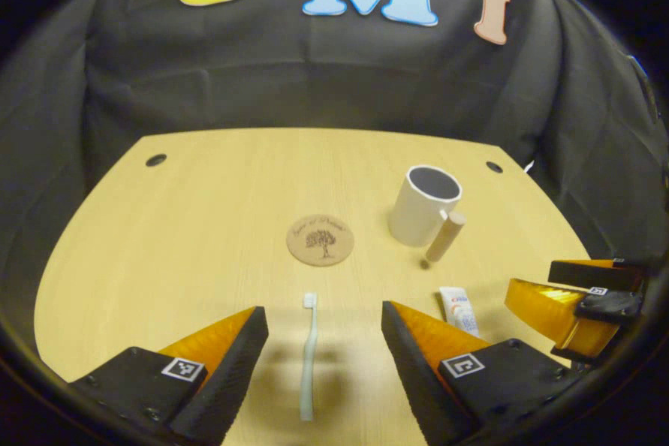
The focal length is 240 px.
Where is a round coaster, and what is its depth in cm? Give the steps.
Location: (317, 236)
Opposite edges: (286, 240), (353, 240)
Span in the image = 353 - 286 = 67 px
Real span ≈ 9.6 cm
Distance = focal length · real span / span in the image = 240 · 9.6 / 67 = 34.4 cm
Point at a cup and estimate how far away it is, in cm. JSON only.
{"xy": [424, 198], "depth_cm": 28.1}
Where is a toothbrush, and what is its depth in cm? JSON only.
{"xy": [308, 296], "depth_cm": 26.8}
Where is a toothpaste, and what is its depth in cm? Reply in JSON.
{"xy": [461, 318], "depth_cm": 22.8}
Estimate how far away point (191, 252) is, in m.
0.30
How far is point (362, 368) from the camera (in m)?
0.20
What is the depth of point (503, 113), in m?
0.57
